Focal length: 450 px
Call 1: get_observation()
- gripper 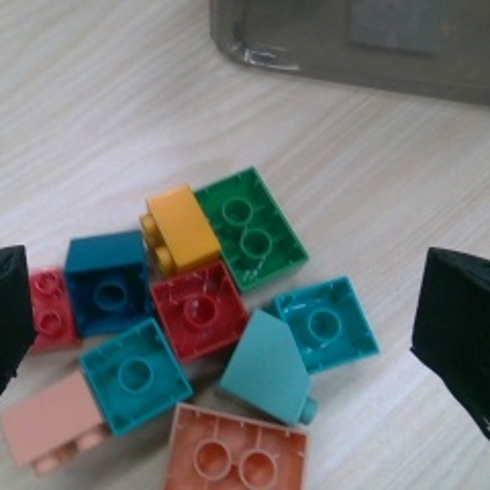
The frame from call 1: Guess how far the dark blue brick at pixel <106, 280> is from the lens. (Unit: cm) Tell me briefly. The dark blue brick at pixel <106, 280> lies at roughly 17.5 centimetres from the camera.
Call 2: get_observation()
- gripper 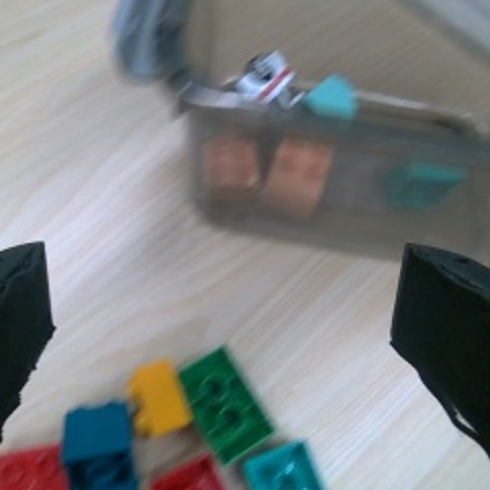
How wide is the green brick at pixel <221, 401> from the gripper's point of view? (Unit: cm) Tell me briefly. The estimated width of the green brick at pixel <221, 401> is 3.1 centimetres.
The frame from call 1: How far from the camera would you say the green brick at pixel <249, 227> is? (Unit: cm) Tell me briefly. The green brick at pixel <249, 227> appears at a camera distance of 19.3 centimetres.
